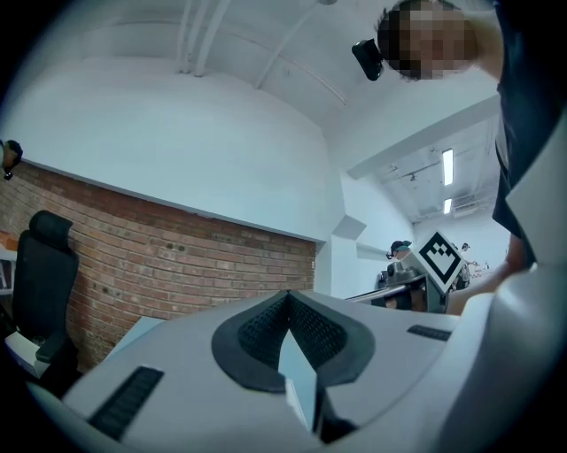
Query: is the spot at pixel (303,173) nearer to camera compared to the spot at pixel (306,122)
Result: Yes.
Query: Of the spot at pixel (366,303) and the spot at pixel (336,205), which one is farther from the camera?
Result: The spot at pixel (336,205).
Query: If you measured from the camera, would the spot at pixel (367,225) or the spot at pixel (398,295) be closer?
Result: The spot at pixel (398,295).
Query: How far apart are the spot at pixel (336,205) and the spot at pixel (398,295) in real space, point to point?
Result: Roughly 110.8 cm.
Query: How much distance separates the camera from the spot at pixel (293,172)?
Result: Roughly 112.0 cm.
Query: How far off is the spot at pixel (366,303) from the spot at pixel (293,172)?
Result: Roughly 113.4 cm.
